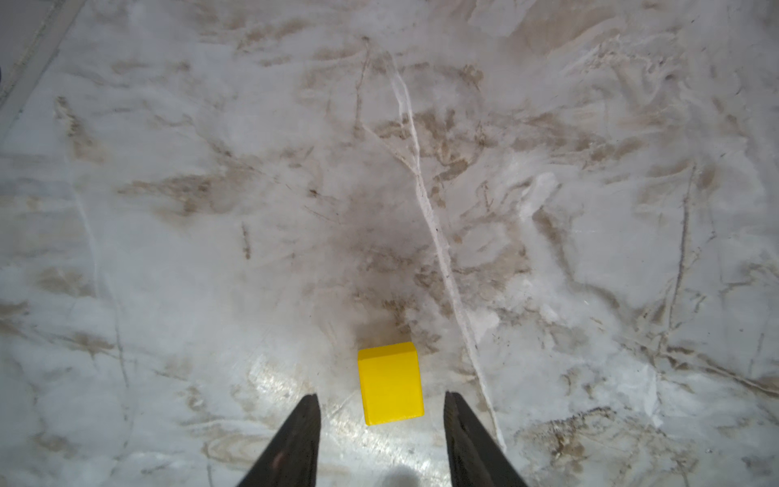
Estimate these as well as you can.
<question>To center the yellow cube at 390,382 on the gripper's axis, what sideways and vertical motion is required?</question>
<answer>You'd move 0.4 centimetres to the right and 2.4 centimetres down.</answer>
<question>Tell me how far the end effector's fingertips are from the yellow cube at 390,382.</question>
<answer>The yellow cube at 390,382 is 4.1 centimetres away.</answer>
